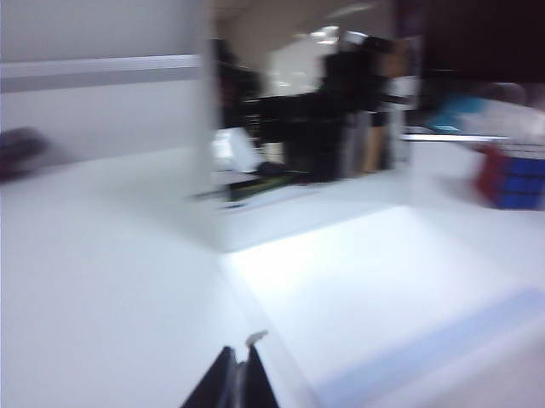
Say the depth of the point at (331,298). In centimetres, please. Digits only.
27.7

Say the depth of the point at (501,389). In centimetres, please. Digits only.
21.5

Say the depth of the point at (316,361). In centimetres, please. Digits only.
22.9

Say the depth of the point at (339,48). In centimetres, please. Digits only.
31.5

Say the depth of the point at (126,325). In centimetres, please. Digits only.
25.0

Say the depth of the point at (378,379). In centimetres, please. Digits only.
21.9

